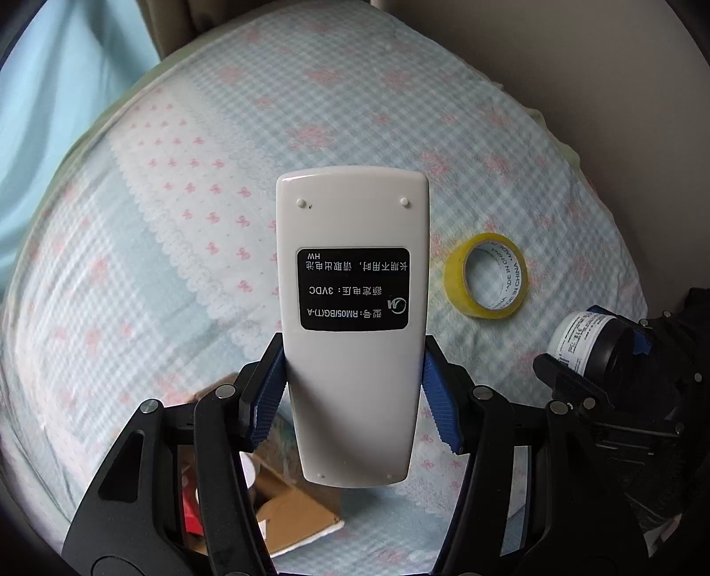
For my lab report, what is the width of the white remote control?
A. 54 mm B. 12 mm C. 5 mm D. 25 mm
A
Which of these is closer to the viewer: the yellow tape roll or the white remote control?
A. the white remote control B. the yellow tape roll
A
